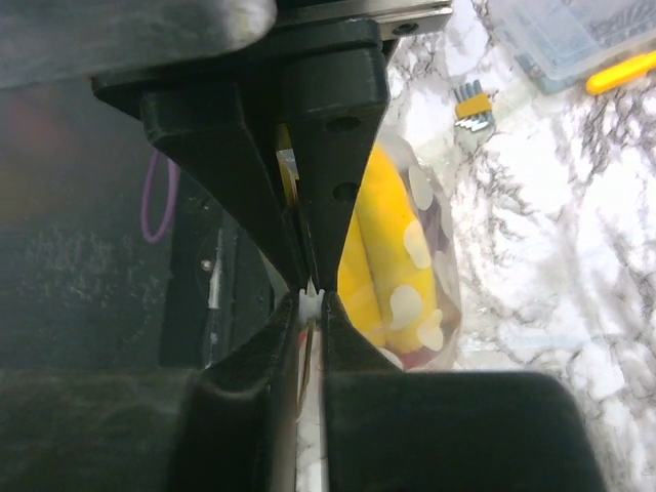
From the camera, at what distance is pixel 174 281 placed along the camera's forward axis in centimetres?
44.8

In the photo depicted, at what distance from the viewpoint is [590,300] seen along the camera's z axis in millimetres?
343

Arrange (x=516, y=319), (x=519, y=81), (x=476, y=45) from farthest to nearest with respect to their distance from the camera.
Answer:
(x=476, y=45) > (x=519, y=81) > (x=516, y=319)

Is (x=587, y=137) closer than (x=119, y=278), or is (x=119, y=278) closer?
(x=587, y=137)

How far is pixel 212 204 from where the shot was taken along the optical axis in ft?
1.54

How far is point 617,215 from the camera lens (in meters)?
0.36

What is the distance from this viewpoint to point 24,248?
20.72 inches

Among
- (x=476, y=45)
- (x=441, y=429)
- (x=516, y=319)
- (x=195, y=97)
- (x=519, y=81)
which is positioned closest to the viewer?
(x=441, y=429)

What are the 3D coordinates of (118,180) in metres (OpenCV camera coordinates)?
(-0.276, -0.087, 0.519)

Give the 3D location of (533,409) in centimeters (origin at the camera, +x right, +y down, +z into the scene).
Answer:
(1.6, 1.3, 3.1)

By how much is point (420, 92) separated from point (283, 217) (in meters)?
0.39

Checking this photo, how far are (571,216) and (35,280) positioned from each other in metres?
0.61

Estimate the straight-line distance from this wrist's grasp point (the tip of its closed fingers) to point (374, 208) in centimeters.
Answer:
9.2

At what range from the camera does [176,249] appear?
1.513 feet

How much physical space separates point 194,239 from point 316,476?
0.908 feet

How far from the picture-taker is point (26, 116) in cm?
61.4

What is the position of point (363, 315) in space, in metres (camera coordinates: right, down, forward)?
(0.018, 0.038, 0.227)

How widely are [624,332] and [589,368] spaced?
1.66 inches

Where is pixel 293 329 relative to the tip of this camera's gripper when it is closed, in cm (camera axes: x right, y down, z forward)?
(-0.6, 0.6, -2.2)

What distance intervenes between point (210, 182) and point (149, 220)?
0.43m

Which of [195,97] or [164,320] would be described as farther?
[164,320]

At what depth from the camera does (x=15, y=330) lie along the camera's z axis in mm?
483

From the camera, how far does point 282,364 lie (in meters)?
0.10

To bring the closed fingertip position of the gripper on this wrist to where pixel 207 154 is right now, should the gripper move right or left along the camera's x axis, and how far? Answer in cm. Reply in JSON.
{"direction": "left", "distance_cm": 2.2}

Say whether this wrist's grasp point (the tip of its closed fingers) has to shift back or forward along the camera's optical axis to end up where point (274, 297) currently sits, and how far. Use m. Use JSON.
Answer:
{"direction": "forward", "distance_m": 0.269}

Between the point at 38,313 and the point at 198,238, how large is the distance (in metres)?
0.23

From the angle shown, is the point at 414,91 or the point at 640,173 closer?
the point at 640,173
